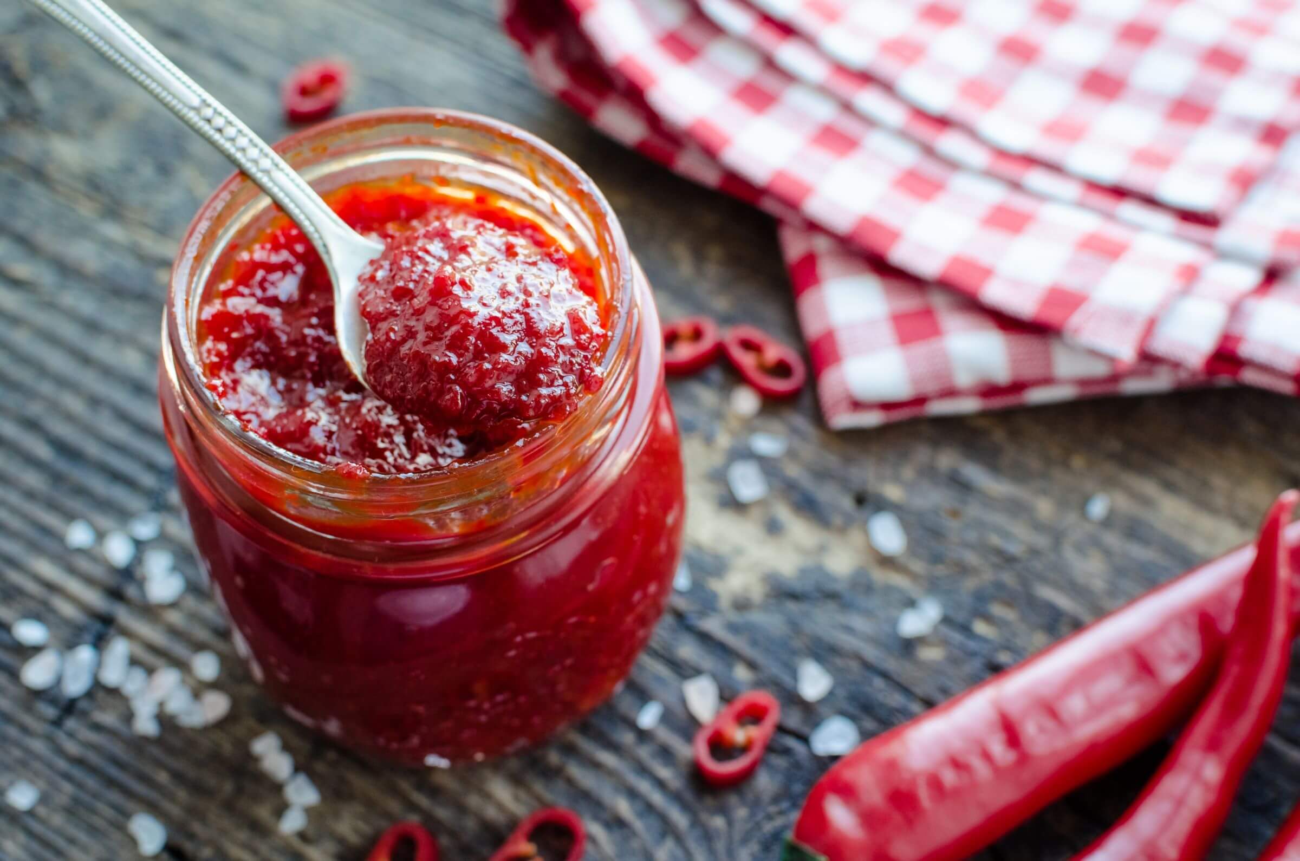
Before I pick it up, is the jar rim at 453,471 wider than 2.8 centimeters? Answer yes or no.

Yes

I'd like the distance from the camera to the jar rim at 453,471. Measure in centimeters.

24.6 centimeters

